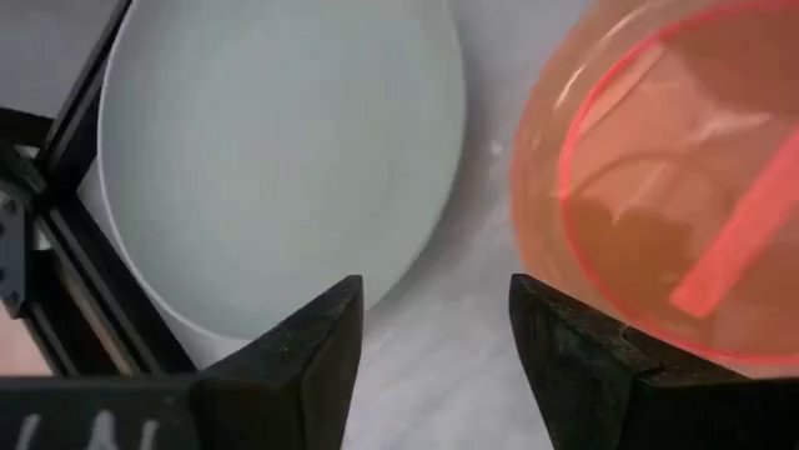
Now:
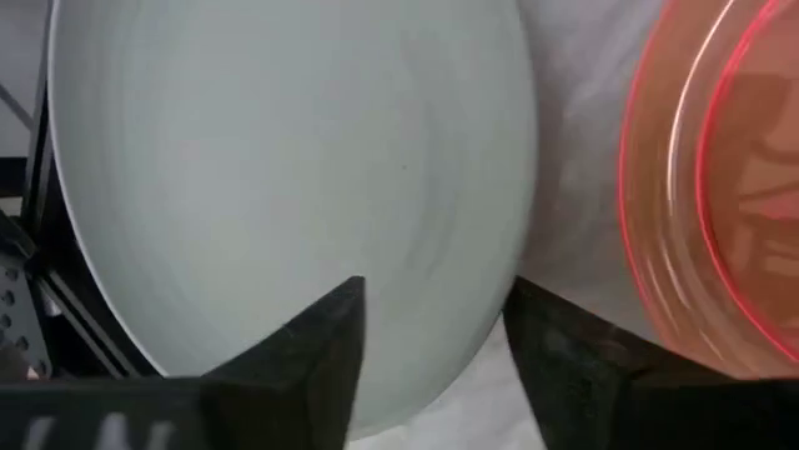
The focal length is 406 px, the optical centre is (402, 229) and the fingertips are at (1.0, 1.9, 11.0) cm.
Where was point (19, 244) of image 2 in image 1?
[29, 179]
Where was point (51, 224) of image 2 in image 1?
[65, 168]
